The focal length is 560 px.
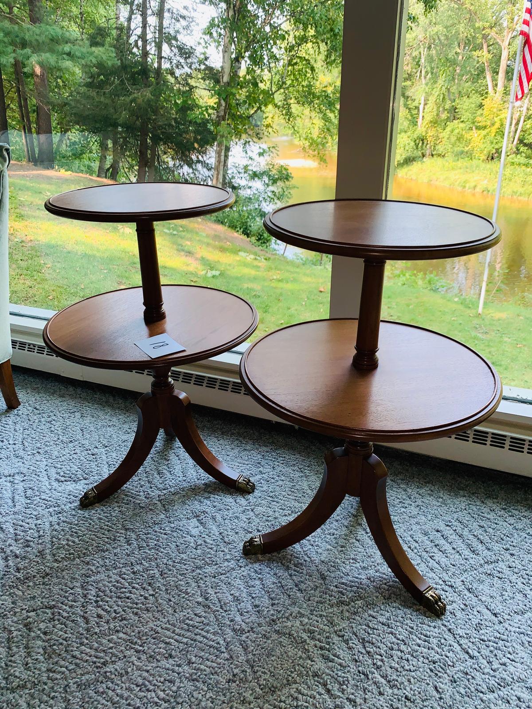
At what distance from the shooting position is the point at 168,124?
203 centimetres

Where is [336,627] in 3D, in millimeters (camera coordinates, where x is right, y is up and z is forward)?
(171, -665, 1361)

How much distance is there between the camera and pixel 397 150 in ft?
5.68

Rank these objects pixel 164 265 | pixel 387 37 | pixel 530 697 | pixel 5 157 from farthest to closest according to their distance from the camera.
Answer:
1. pixel 164 265
2. pixel 5 157
3. pixel 387 37
4. pixel 530 697

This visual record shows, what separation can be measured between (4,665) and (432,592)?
1.02 meters

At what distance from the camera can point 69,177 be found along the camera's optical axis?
2.28 metres

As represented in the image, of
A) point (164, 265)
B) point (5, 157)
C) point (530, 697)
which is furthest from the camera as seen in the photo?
point (164, 265)

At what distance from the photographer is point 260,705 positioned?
1.19m

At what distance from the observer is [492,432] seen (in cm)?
180

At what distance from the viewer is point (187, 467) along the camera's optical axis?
1.92m

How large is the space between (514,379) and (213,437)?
42.3 inches

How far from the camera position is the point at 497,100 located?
160cm

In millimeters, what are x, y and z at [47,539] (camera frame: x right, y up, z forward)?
(-635, -536, 1625)

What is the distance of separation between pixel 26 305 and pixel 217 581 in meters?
1.75

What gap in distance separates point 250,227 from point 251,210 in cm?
6

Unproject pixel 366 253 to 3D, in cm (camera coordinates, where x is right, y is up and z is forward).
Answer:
(19, 19, 105)

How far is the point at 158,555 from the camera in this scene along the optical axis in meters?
1.57

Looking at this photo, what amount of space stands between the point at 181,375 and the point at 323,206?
3.48 feet

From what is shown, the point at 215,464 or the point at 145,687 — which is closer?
the point at 145,687

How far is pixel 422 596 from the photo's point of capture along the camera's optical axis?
1.40 m

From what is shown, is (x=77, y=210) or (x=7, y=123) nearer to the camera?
(x=77, y=210)

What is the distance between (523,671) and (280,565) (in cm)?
62

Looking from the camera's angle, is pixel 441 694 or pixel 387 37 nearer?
pixel 441 694
